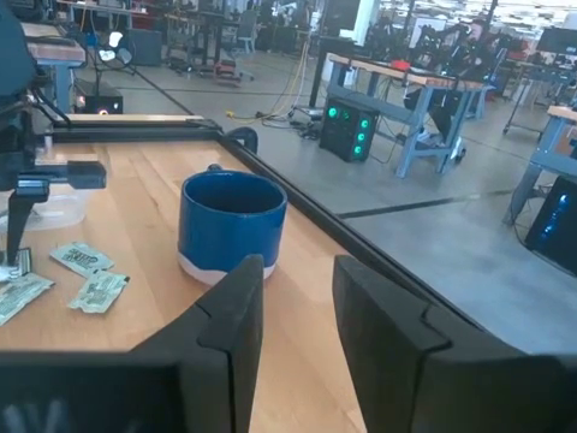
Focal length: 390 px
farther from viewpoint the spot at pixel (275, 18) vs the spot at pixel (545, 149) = the spot at pixel (275, 18)
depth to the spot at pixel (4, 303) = 0.30m
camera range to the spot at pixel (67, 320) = 0.29m
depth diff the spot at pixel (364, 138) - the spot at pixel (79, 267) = 3.01m
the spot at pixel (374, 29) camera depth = 3.47m
